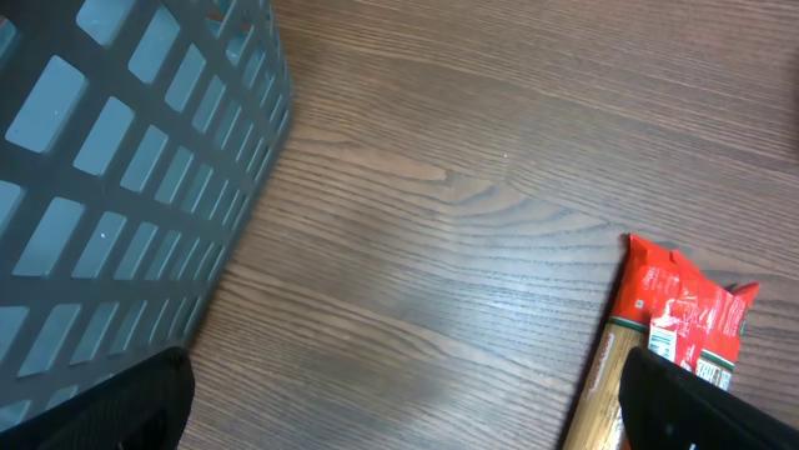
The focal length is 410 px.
whats the distance to the long orange-red package at (667, 295) from the gripper fingers
[inches]
Answer: 10.0 in.
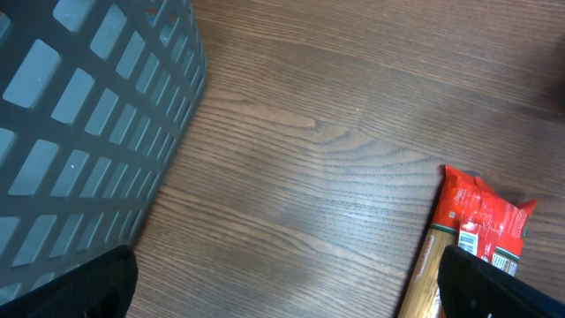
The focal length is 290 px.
whats the distance to the long orange-red package at (471, 207) from the gripper fingers
[inches]
Answer: 10.0 in.
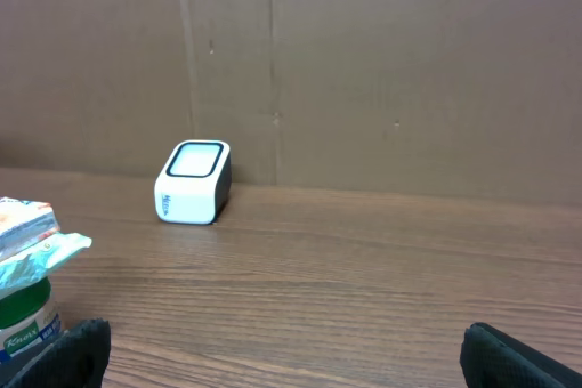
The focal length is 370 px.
whats the distance to the small white boxy scanner at (194, 178) from the gripper fingers
[inches]
Answer: 17.7 in.
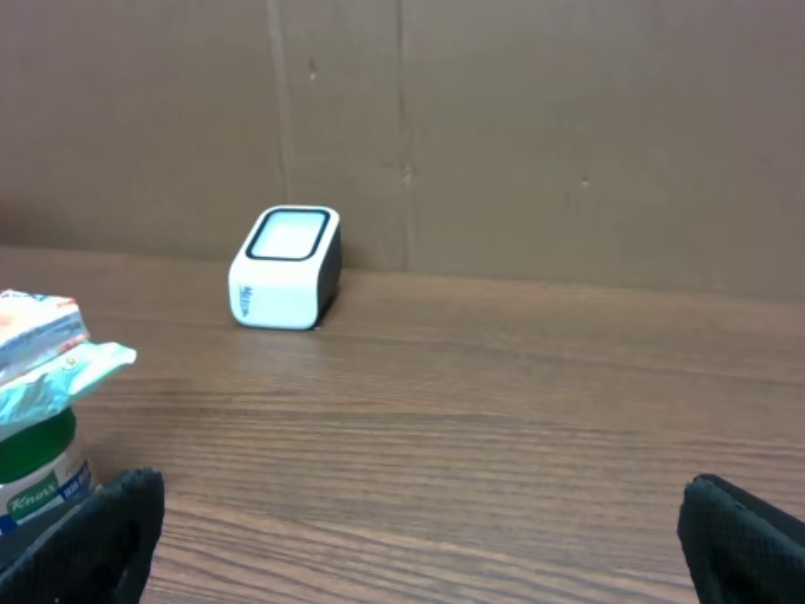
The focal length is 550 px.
whats the distance to the small white boxy scanner at (287, 262) from the gripper fingers
[inches]
Answer: 17.7 in.
